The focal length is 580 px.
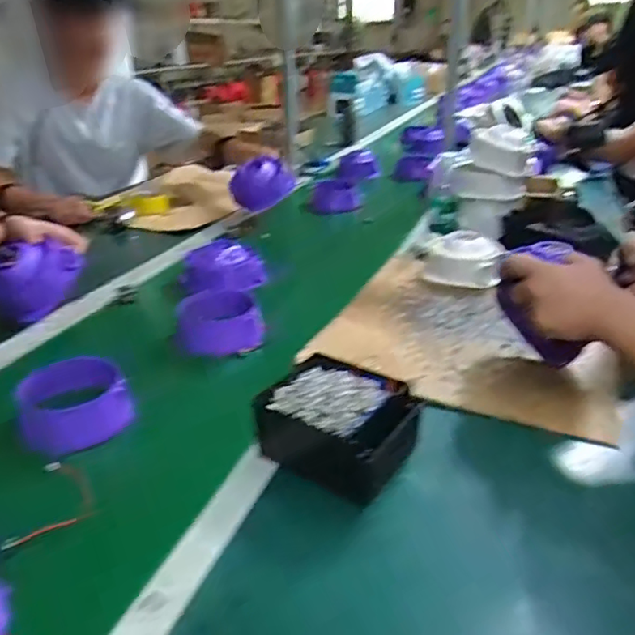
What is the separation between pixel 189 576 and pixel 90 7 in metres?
1.468

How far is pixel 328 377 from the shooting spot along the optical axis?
2.083 ft

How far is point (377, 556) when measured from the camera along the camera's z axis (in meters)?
0.520

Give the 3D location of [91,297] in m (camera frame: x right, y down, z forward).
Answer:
(-0.392, -0.034, 1.006)

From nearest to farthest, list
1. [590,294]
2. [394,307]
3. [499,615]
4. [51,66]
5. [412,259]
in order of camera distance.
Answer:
[499,615]
[590,294]
[394,307]
[412,259]
[51,66]

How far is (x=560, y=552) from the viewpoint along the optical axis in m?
0.509

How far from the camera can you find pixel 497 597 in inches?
19.12

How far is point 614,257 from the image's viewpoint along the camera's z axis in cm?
83.1

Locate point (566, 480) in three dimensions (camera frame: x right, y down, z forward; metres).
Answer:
(0.247, 0.162, 0.575)

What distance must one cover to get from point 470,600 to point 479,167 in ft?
3.216

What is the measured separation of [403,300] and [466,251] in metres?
0.189

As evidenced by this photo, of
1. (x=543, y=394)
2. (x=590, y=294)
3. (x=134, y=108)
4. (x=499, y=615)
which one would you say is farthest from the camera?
(x=134, y=108)

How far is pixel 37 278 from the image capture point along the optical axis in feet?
2.913

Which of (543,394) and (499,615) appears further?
(543,394)

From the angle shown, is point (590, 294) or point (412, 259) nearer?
point (590, 294)

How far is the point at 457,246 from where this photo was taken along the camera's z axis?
3.473 ft

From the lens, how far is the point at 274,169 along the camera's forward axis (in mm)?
1351

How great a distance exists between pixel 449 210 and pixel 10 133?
1.110m

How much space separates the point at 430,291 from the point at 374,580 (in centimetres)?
59.1

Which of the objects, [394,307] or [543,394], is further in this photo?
[394,307]

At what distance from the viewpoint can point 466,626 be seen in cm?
47.5

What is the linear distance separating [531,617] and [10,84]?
1566mm

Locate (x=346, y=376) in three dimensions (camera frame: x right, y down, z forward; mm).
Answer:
(32, 64, 638)
